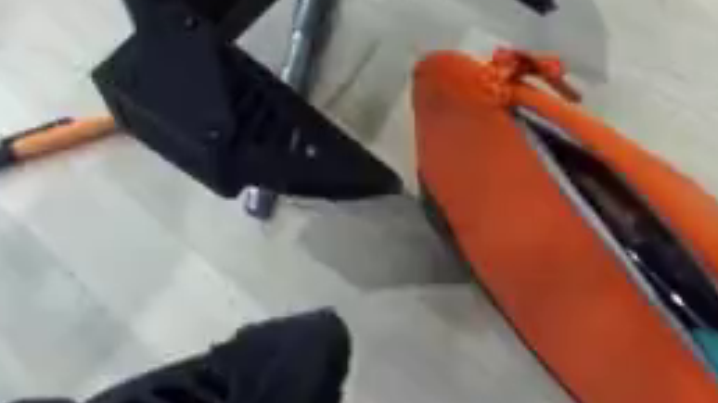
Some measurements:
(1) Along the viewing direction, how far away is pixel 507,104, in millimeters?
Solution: 354
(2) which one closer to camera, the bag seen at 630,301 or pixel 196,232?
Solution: bag seen at 630,301
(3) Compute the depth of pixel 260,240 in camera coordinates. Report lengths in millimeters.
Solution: 496
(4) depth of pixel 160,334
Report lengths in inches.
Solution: 19.6
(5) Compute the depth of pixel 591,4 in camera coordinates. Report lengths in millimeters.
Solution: 470
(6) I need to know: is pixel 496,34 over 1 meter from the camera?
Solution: no
